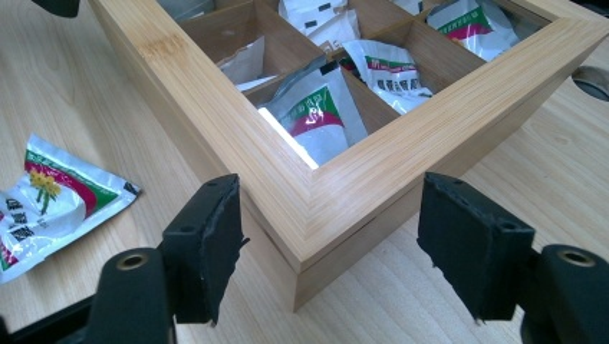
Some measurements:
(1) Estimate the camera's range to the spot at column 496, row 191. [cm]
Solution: The depth is 21.3 centimetres.
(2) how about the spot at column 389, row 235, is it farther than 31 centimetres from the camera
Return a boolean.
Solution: False
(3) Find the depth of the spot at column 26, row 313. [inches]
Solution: I'd estimate 6.2 inches.
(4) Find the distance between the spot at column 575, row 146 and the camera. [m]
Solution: I'd estimate 0.239 metres.
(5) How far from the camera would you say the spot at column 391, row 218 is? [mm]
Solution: I'd say 145 millimetres.
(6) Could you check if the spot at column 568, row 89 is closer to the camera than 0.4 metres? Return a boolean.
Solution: True
